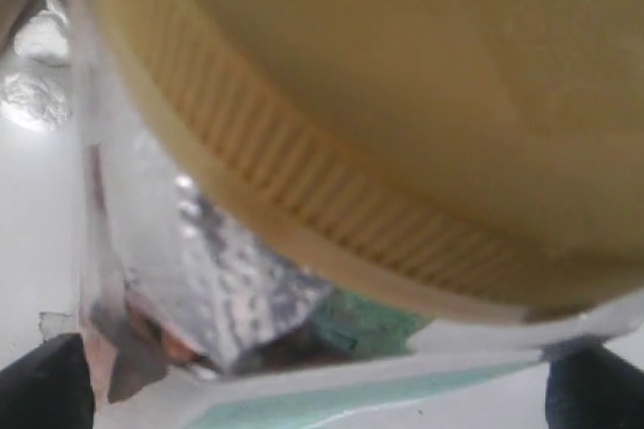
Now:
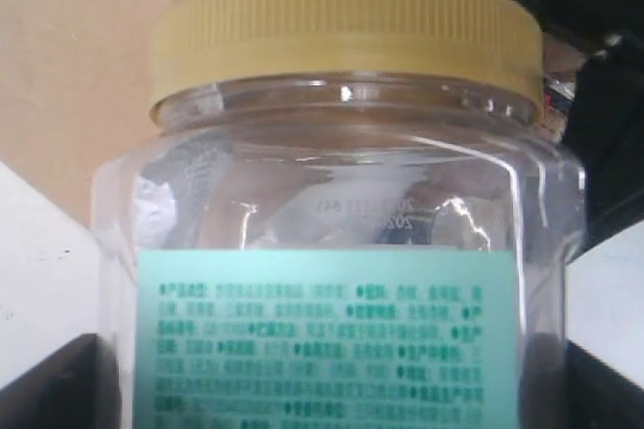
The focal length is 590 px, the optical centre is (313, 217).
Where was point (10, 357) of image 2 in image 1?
out of view
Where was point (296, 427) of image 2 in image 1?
moved
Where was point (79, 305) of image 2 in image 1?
out of view
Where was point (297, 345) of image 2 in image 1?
moved
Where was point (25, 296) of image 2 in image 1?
out of view
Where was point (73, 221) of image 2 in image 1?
out of view
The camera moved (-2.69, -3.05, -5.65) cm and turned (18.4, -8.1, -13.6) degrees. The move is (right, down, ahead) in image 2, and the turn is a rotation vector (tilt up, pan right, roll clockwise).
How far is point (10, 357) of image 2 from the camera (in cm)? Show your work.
Match in image 1: out of view, so can't triangulate
Estimated depth ≈ 23.6 cm
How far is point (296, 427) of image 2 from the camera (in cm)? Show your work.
Match in image 1: it moved, so can't triangulate
Estimated depth ≈ 6.0 cm
